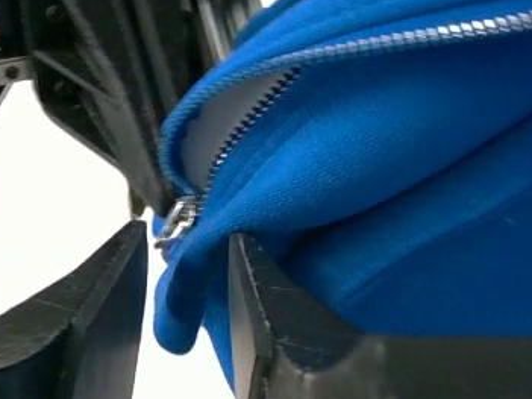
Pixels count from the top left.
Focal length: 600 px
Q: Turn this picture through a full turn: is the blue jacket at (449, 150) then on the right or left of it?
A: right
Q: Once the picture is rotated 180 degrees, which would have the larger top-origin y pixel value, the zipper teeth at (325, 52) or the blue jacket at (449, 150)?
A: the zipper teeth
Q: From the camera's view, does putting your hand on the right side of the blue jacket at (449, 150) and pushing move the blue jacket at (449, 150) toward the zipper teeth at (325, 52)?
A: yes
